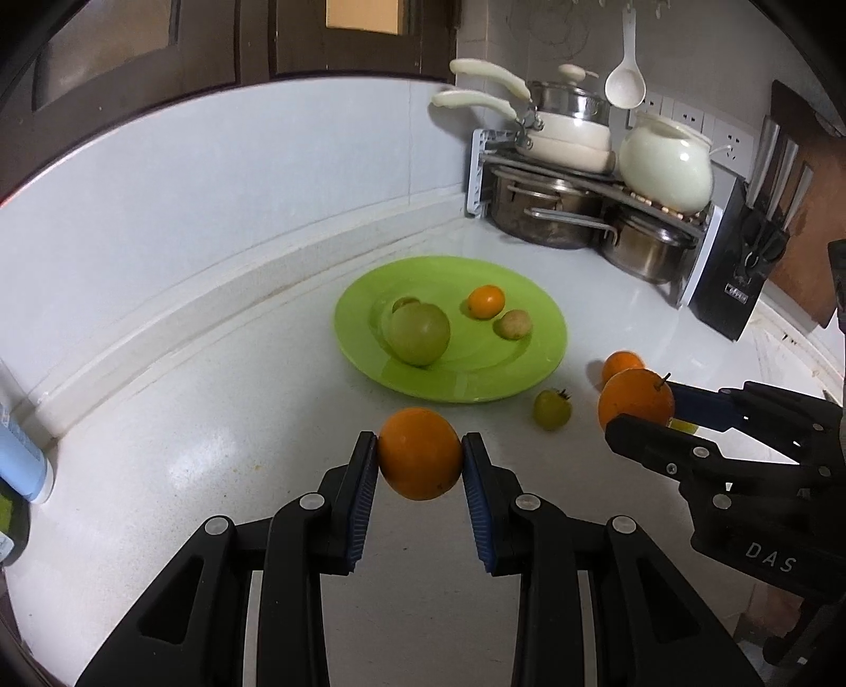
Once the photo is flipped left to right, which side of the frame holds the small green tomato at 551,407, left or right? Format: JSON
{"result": "left"}
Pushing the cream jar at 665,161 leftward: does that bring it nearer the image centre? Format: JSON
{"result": "yes"}
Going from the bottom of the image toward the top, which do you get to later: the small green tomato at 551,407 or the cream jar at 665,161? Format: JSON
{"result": "the cream jar"}
